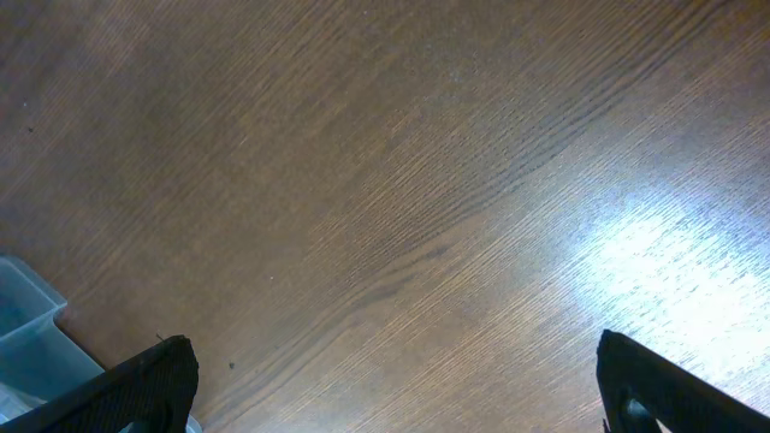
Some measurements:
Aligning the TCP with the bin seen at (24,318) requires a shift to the left.
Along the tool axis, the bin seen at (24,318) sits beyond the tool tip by 19.3cm.
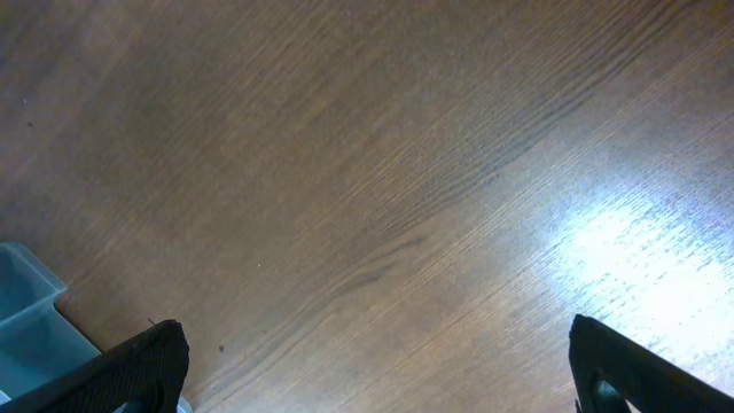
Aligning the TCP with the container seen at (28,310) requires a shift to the left.
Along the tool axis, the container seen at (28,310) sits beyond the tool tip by 18.8cm.
